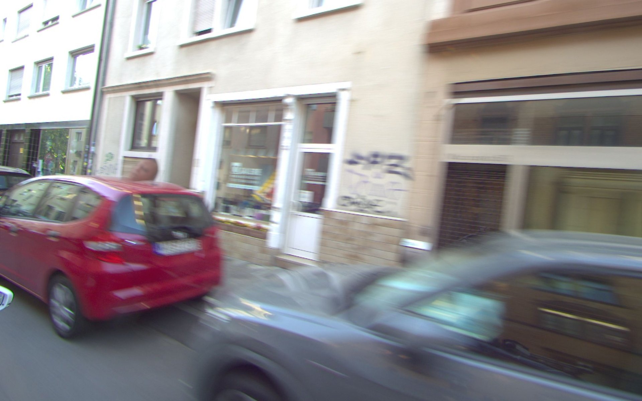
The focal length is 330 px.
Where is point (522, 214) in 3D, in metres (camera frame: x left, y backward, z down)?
(-2.72, -4.48, 0.06)

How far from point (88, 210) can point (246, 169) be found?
5961 millimetres

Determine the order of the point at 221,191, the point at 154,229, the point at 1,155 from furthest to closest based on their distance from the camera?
the point at 1,155
the point at 221,191
the point at 154,229

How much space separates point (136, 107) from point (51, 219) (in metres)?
7.22

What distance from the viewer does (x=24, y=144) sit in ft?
45.6

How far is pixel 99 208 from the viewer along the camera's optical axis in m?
3.16

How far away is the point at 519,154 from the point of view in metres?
4.48

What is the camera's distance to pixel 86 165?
10690 millimetres

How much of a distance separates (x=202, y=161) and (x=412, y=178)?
5.06 m

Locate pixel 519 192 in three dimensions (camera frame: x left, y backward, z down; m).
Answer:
(-2.65, -4.44, -0.21)

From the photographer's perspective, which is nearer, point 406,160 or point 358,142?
point 406,160

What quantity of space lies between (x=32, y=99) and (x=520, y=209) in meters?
17.9

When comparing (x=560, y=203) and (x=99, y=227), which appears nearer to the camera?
(x=99, y=227)

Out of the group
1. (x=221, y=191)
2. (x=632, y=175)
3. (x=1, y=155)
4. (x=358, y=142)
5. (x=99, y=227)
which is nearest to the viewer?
(x=99, y=227)

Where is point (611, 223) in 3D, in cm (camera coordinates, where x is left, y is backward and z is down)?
(-369, -422, 17)

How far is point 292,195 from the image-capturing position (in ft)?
22.1

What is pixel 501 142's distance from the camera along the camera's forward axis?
15.1 ft

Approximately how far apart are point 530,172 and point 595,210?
91cm

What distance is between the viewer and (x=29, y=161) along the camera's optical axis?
545 inches

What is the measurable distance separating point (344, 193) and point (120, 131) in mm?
7853

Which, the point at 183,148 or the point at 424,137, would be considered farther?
the point at 183,148

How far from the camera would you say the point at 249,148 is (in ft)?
30.2

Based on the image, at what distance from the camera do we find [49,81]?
13.3 meters
